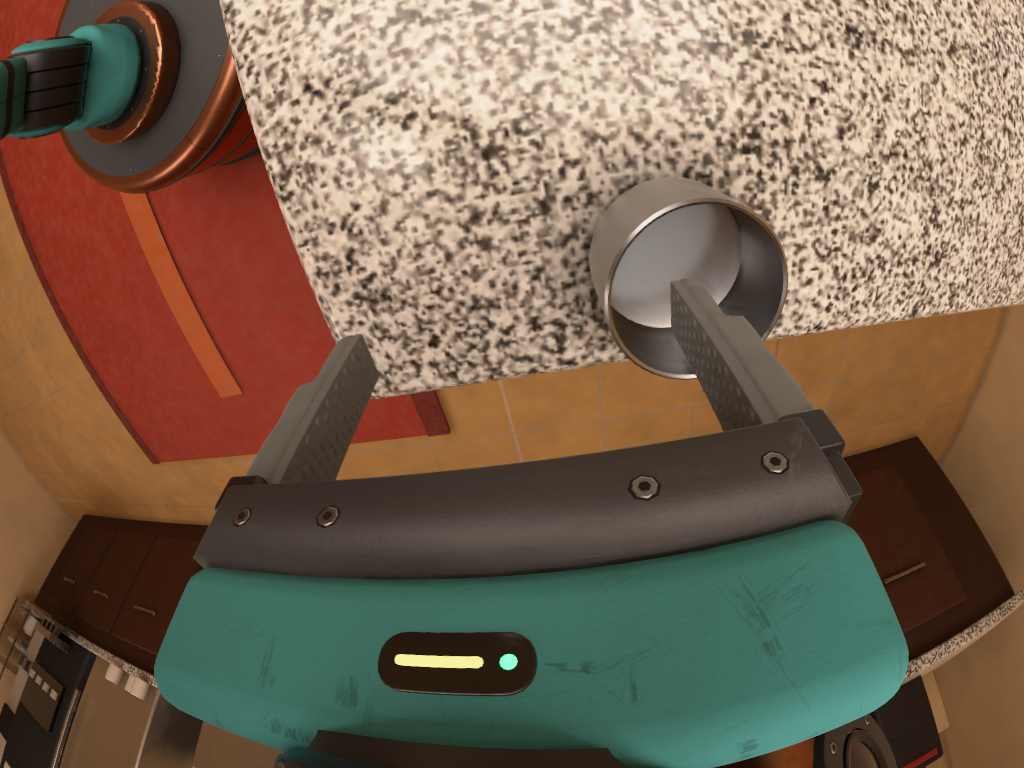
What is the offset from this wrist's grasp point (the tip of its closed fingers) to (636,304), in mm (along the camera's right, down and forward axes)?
(89, -38, 150)

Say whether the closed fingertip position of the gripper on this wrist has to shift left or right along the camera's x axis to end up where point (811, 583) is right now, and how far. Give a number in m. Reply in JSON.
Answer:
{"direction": "right", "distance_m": 0.035}

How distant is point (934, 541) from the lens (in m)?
1.033

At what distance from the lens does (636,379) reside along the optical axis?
1297 millimetres

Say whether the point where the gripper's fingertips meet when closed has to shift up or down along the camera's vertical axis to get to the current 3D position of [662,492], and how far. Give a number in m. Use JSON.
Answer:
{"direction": "down", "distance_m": 0.034}

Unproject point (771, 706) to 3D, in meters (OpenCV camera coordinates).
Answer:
(0.027, 0.033, 0.030)

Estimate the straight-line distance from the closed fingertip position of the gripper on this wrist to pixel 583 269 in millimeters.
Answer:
169

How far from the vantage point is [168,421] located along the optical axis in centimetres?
146.1

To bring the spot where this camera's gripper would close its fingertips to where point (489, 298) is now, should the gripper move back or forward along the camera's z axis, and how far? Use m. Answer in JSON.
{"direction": "forward", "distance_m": 0.164}

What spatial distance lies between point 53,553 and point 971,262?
497.4 centimetres

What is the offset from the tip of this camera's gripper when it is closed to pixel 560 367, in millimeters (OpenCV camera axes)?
(39, 6, 201)

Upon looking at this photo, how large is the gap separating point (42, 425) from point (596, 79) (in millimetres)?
3422

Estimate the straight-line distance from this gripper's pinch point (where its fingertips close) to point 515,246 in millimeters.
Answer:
159

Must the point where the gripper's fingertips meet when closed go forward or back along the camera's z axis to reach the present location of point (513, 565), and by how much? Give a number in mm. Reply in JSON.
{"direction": "back", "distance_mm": 99}

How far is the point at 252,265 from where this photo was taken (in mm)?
1067

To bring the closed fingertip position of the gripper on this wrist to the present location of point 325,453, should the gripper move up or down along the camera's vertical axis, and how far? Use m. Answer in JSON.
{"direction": "down", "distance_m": 0.040}

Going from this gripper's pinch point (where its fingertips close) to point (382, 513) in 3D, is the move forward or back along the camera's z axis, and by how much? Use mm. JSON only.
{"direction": "back", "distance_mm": 87}

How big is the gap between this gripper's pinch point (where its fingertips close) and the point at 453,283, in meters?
0.172

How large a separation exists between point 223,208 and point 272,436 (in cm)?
123.4

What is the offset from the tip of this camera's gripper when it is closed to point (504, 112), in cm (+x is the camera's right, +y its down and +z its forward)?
(-0.6, -15.1, 8.5)
